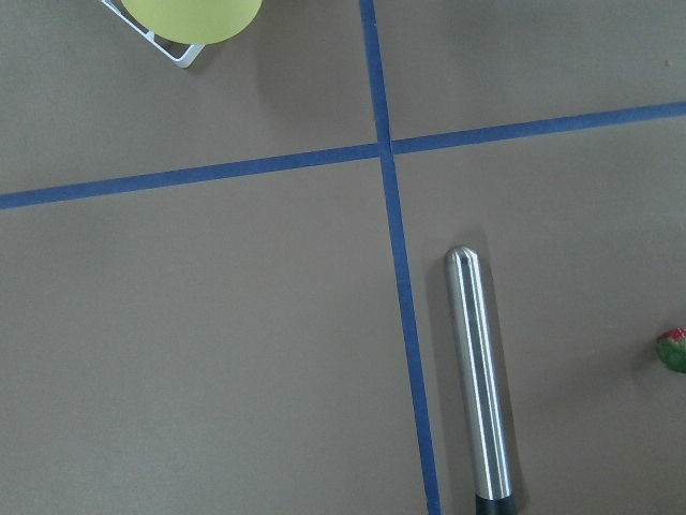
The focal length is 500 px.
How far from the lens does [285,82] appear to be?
338 mm

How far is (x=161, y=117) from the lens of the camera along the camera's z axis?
337mm

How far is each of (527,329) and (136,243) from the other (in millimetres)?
279

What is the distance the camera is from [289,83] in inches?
13.33

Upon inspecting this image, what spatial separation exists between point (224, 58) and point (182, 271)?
0.483 feet

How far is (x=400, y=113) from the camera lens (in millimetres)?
342

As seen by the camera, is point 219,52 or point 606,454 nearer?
point 219,52

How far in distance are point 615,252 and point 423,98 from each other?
17.4cm

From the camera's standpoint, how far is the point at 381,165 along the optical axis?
34.4cm

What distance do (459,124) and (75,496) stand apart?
1.223ft

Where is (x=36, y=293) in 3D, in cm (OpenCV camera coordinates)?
(-21.0, 2.3, 34.0)

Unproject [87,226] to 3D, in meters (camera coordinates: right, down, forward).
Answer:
(-0.174, -0.023, 0.339)

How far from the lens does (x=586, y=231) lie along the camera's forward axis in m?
0.351

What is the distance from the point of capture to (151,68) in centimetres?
33.5

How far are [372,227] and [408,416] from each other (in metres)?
0.136

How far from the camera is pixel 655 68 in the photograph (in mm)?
346

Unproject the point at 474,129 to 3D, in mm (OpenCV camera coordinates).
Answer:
(90, -90, 344)

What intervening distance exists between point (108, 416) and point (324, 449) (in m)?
0.152

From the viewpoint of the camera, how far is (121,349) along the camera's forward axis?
34.4 cm
